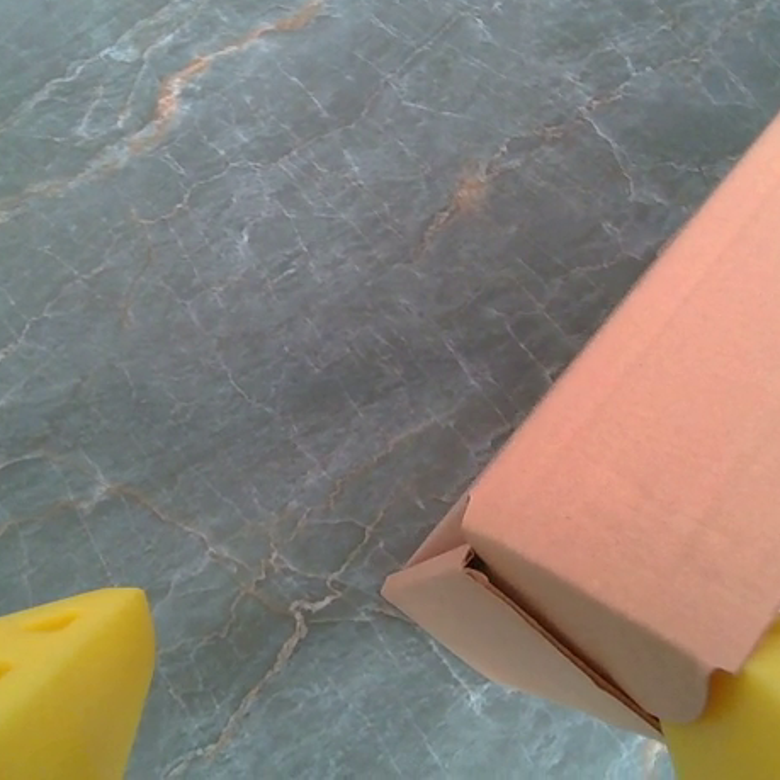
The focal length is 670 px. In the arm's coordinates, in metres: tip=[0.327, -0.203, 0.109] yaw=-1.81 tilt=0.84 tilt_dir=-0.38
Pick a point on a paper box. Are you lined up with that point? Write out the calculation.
Paper box: at (695, 373)
Where the gripper would land, going straight down: (350, 629)
Gap right in the picture ~ 0.039 m
Gap up in the picture ~ 0.032 m
Picture right, in the arm's axes = (cos(yaw), sin(yaw)) = (cos(-1.81), sin(-1.81)) = (-0.237, -0.972)
Picture up, in the arm's axes = (-sin(yaw), cos(yaw)) = (0.972, -0.237)
Move = gap right * picture right + gap up * picture up = 0.039 * (-0.237, -0.972) + 0.032 * (0.972, -0.237) = (0.022, -0.045) m
Target = tip + move = (0.327, -0.203) + (0.022, -0.045) = (0.349, -0.248) m
Length of the move = sqrt(0.022**2 + (-0.045)**2) = 0.050 m
Lined up (within 0.02 m)? 0.050 >= 0.02, so no
